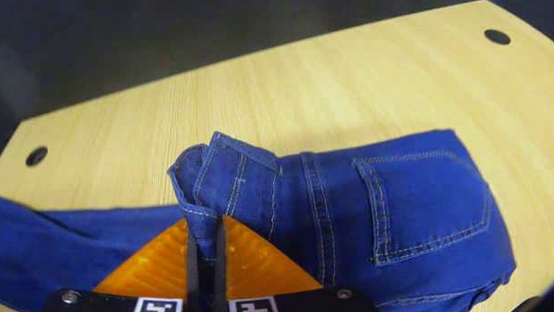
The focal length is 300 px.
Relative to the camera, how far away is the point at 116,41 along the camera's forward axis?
0.328 meters

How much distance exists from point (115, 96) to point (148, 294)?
43.9 cm

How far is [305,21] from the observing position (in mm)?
387

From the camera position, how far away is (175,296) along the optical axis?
0.079 m

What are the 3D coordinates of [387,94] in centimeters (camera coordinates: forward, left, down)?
(32.4, -13.7, -7.5)

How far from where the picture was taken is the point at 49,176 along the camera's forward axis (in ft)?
1.054

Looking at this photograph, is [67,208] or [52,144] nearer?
[67,208]

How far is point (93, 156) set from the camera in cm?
33.4

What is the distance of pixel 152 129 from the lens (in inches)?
13.69

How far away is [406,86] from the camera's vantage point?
0.328 metres

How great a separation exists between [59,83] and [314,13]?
44.0 cm

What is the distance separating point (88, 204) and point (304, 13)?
1.364 feet

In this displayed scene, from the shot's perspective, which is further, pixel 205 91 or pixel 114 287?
pixel 205 91

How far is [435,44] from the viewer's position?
36.9cm

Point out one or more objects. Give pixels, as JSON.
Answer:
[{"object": "legs", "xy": [45, 247]}, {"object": "waistband", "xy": [225, 185]}]

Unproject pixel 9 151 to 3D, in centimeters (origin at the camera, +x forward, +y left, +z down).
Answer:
(37.4, 49.9, 2.3)

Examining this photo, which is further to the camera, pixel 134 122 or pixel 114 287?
pixel 134 122

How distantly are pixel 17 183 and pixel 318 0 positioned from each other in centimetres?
57.5
